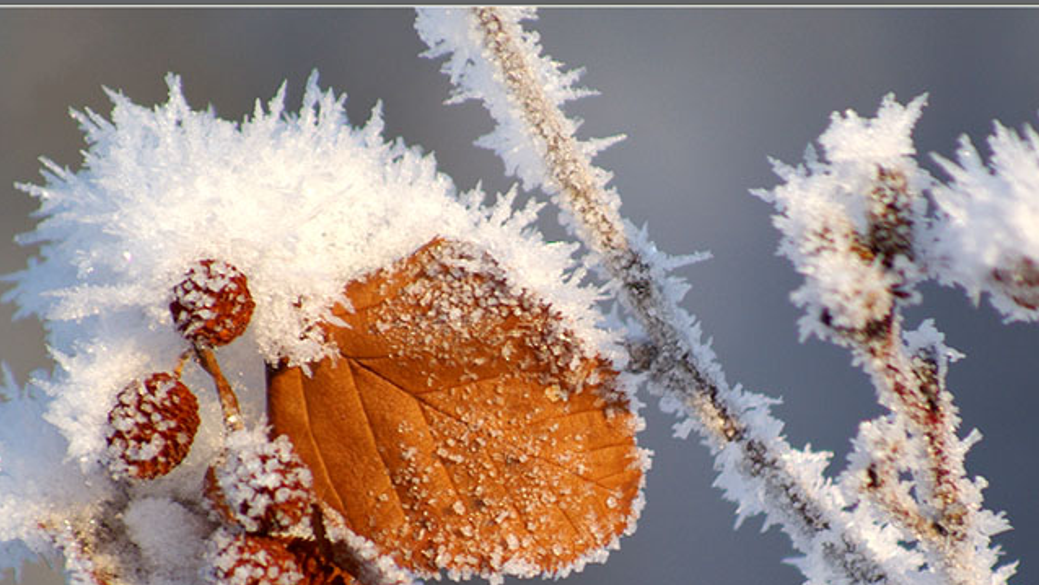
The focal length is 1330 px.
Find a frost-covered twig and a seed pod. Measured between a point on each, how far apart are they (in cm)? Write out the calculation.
Frost-covered twig: at (914, 452), depth ≈ 17.4 cm
Seed pod: at (152, 426), depth ≈ 16.2 cm
Difference across the image ≈ 9.6 cm
Depth difference = 17.4 - 16.2 = 1.2 cm
Straight-line distance = √(difference across the image² + depth difference²) = √(9.6² + 1.2²) = 9.7 cm
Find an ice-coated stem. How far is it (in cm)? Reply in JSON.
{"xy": [818, 504], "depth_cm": 18.3}
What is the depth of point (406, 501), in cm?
17.5
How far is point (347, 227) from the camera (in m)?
0.17
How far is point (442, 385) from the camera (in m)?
0.17
